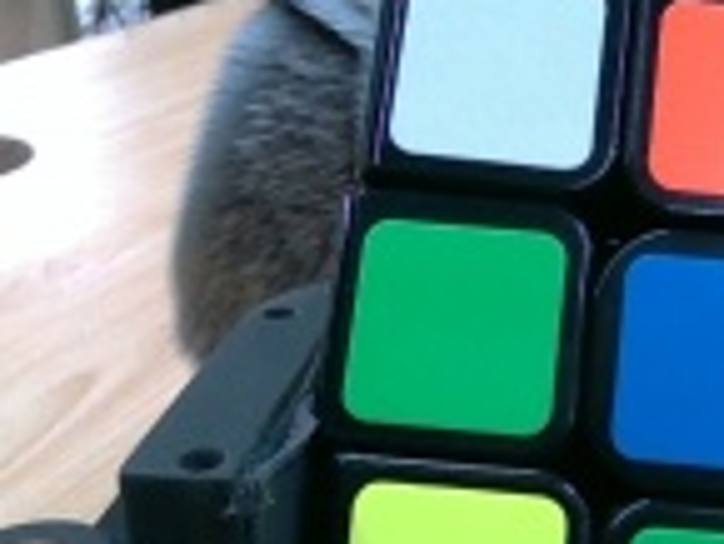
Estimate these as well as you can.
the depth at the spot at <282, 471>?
78 millimeters.
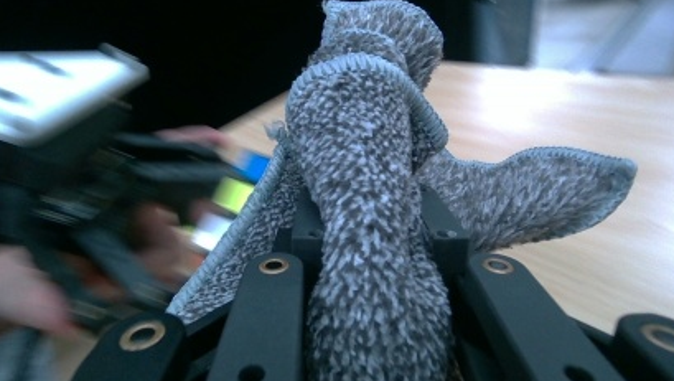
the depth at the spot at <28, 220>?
153 millimeters.
